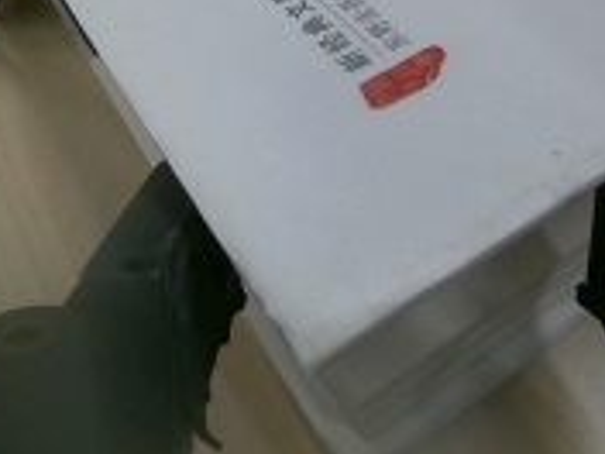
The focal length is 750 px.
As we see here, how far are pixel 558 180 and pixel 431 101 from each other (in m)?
0.015

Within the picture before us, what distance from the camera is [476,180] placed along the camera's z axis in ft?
0.217

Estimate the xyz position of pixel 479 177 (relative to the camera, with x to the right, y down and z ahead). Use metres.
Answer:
(0.016, -0.005, 0.066)

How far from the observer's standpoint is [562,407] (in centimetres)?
12.5

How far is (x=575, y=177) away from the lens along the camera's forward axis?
6.5 cm

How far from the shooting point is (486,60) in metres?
0.073

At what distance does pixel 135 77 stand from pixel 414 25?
0.030 meters

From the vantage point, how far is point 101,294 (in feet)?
0.224

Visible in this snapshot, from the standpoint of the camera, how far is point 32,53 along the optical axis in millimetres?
164

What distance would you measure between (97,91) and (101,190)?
0.024m

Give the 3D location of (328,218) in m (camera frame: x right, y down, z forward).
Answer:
(0.002, -0.001, 0.067)

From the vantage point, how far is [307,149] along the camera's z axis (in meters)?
0.071

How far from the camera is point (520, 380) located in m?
0.127

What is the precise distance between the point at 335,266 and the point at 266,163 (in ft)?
0.043

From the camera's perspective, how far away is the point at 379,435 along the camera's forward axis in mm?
120

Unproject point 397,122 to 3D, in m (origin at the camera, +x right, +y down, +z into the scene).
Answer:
(0.009, -0.010, 0.071)

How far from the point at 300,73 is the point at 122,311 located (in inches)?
1.14
